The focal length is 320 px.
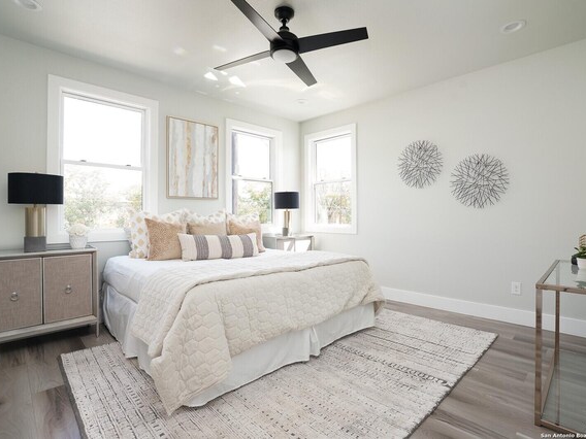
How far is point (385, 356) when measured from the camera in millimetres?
2478

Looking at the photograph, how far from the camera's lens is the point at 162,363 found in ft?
5.60

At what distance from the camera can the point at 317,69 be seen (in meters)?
3.45

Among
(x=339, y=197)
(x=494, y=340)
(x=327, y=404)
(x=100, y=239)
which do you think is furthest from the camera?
(x=339, y=197)

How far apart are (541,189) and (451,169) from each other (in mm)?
883

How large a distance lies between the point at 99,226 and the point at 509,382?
12.6 ft

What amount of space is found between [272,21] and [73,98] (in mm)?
2223

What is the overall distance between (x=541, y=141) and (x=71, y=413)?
4.25 m

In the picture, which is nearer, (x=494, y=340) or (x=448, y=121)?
(x=494, y=340)

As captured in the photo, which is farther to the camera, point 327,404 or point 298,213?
point 298,213

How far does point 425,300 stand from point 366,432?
2617 mm

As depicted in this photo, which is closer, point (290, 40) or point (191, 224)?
point (290, 40)

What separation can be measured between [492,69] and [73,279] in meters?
4.58

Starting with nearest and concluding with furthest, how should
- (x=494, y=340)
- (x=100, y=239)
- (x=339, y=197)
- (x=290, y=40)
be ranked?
1. (x=290, y=40)
2. (x=494, y=340)
3. (x=100, y=239)
4. (x=339, y=197)

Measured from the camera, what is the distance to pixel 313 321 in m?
2.42

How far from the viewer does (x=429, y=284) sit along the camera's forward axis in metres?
3.89

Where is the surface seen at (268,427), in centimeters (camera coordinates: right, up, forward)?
(-12, -107, 166)

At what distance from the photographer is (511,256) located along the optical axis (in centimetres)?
327

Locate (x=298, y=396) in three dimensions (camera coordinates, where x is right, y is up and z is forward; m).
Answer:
(0.04, -1.06, 1.94)

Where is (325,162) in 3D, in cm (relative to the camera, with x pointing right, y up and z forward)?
(52, 92, 516)

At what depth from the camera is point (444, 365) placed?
2.31 m

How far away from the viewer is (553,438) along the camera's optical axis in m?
1.55

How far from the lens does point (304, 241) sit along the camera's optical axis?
4.89 meters
